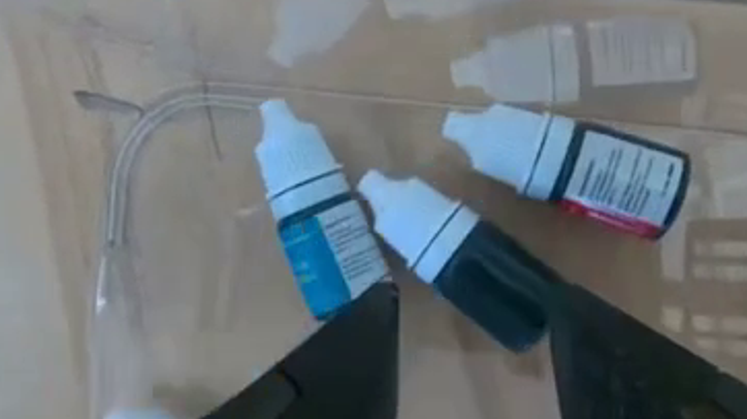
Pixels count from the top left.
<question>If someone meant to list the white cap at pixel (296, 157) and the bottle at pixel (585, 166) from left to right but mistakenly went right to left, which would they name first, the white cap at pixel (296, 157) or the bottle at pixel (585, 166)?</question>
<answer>the bottle</answer>
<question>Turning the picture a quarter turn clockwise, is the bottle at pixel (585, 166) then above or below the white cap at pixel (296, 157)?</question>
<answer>below</answer>
